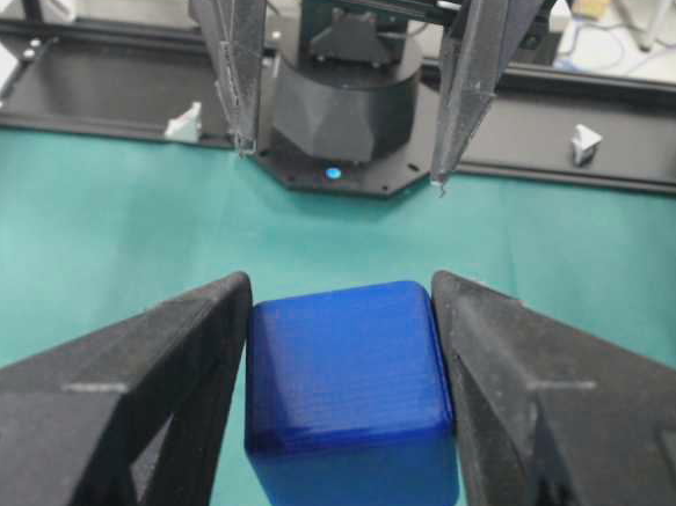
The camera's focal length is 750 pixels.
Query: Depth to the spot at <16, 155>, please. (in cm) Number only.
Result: 60.4
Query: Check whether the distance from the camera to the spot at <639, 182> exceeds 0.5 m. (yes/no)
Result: yes
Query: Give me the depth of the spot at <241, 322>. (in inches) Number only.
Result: 5.9
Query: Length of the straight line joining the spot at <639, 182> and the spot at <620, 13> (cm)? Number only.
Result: 166.1
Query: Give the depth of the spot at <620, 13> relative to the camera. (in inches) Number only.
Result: 82.6
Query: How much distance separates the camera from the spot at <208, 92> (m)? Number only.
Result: 0.684
